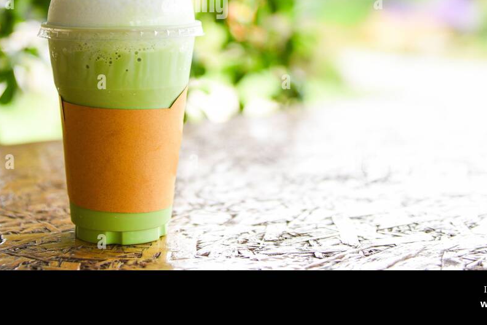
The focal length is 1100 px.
Question: Determine the distance from the brown paper cup sleeve at <122, 155> to the green drink at <122, 91>.
A. 0.041 m
B. 0.061 m
Answer: A

Question: How much distance separates the camera from the green drink at <122, 91>?
A. 0.646 m
B. 2.294 m
C. 1.217 m
Answer: A

Question: I need to know: is the brown paper cup sleeve at <122, 155> over 1 m from the camera?
A. Yes
B. No
Answer: B

Question: So how far is pixel <70, 71> from pixel <132, 18>?
A. 0.274 m
B. 0.050 m
C. 0.088 m
D. 0.155 m
Answer: B

